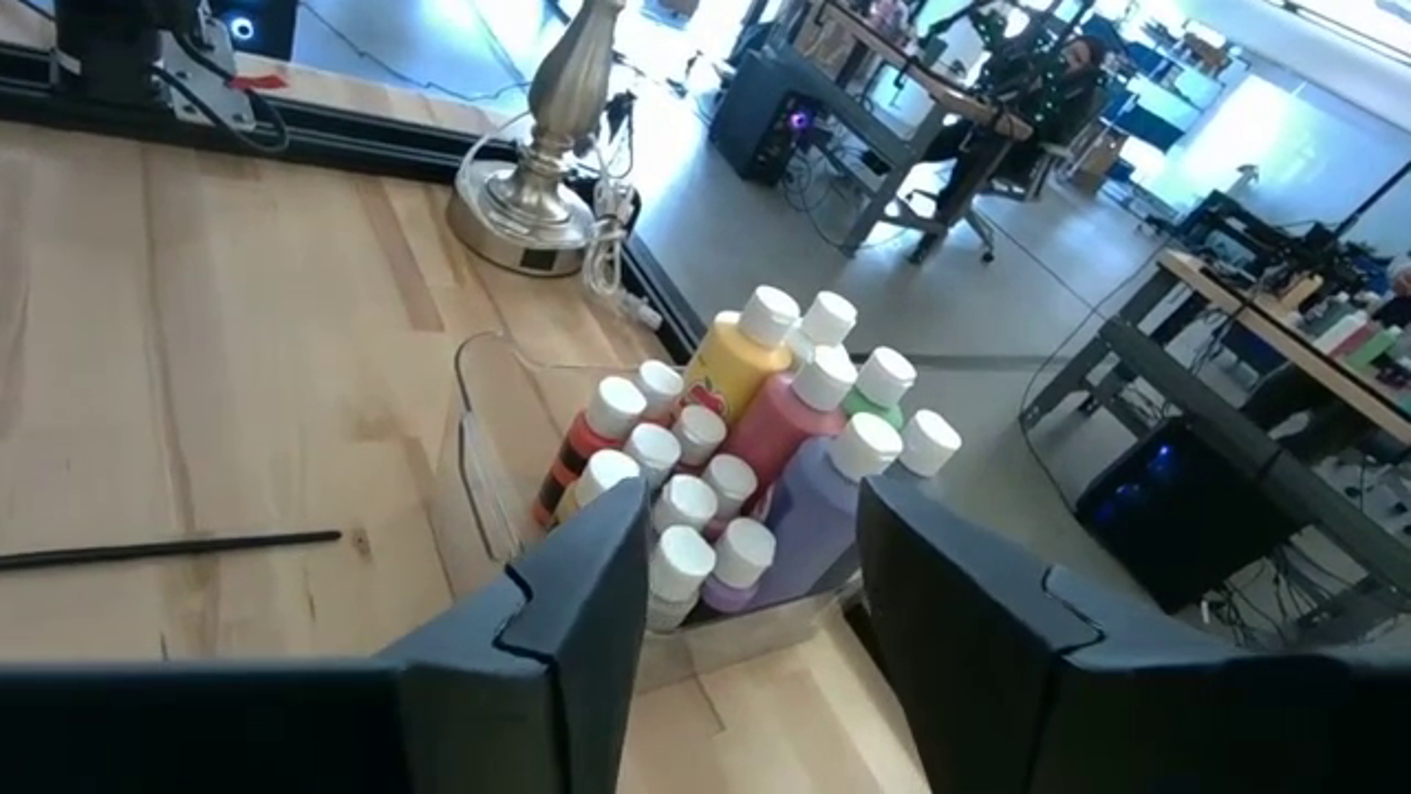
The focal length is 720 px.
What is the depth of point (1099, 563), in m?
2.351
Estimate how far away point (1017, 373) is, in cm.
325.1
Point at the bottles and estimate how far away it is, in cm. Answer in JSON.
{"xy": [739, 466], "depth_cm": 37.7}
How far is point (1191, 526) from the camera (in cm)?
227.9
